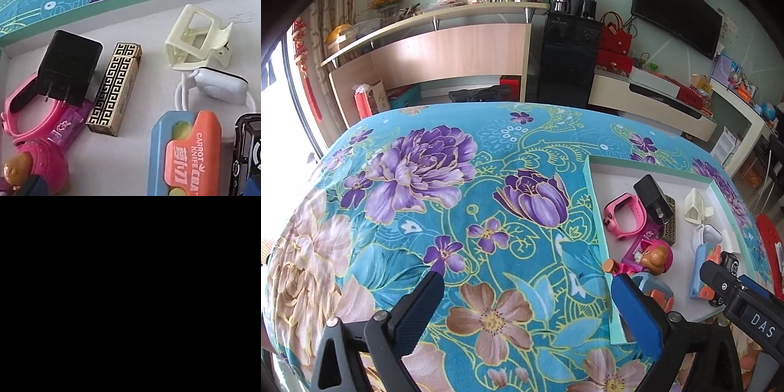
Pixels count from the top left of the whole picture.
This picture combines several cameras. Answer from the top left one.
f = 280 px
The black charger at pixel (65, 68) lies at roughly 18.8 cm from the camera.
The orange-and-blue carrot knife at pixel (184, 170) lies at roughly 14.9 cm from the camera.
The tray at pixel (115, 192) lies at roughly 17.8 cm from the camera.
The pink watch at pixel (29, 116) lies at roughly 22.3 cm from the camera.
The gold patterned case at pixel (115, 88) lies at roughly 20.6 cm from the camera.
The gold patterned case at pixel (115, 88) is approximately 2.3 cm in width.
